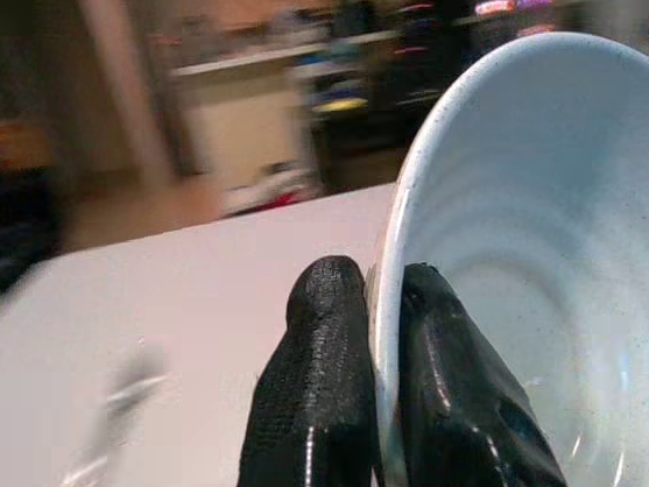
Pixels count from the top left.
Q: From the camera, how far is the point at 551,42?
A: 9.5 cm
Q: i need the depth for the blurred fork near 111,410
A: 41.4 cm
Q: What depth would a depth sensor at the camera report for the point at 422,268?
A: 8.0 cm
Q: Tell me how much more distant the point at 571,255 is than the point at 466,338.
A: 7.7 cm
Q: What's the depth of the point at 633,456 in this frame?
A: 13.5 cm
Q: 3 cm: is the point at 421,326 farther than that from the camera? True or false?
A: True
